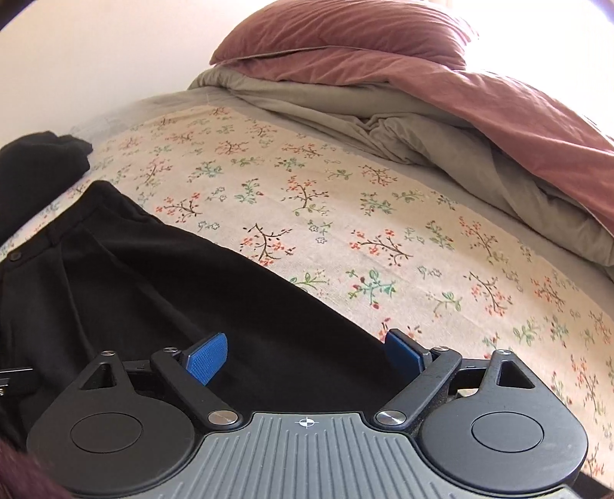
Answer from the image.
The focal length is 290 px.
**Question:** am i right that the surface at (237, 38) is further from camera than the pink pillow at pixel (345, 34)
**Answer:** yes

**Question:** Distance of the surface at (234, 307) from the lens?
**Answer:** The surface at (234, 307) is at a depth of 0.19 m.

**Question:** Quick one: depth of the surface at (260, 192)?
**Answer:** The surface at (260, 192) sits 0.31 m from the camera.

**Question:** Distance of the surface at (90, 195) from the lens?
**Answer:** The range from the camera to the surface at (90, 195) is 0.26 m.

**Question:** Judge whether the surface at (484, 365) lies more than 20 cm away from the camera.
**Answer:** no

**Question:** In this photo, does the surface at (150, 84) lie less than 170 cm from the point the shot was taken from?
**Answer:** yes

